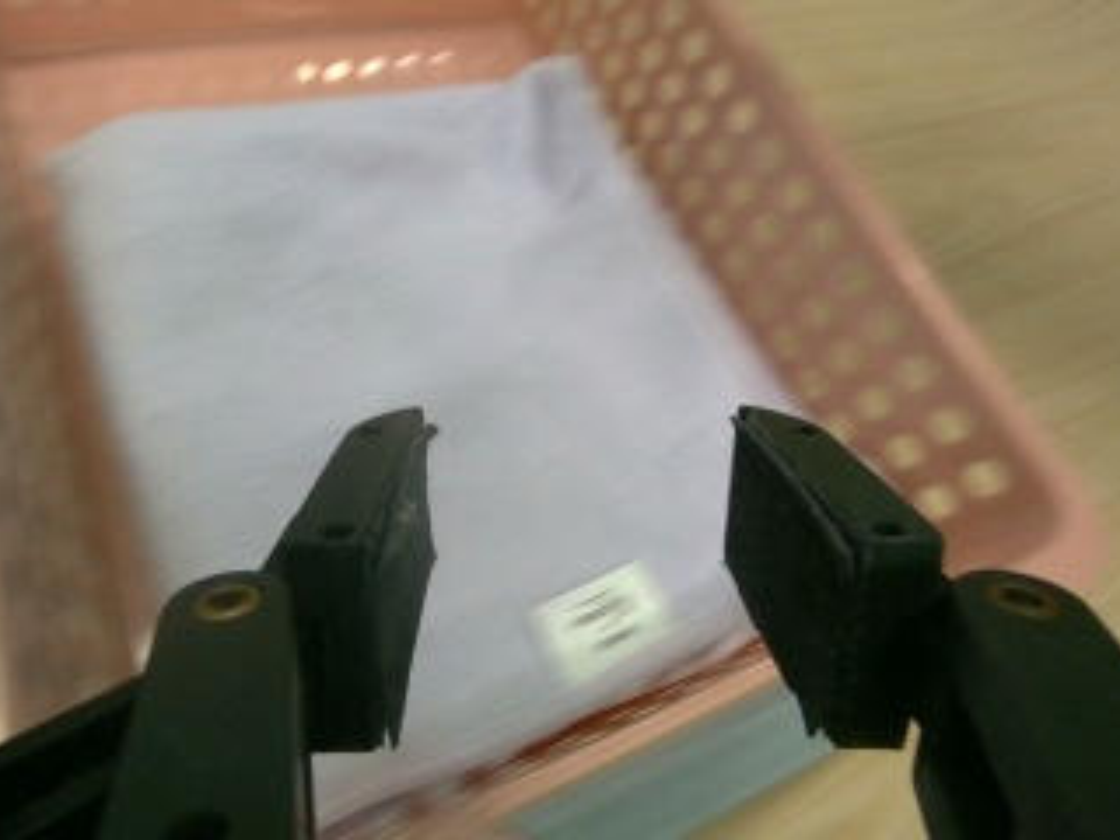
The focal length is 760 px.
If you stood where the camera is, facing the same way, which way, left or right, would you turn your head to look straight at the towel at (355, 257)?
left
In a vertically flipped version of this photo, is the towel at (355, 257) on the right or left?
left
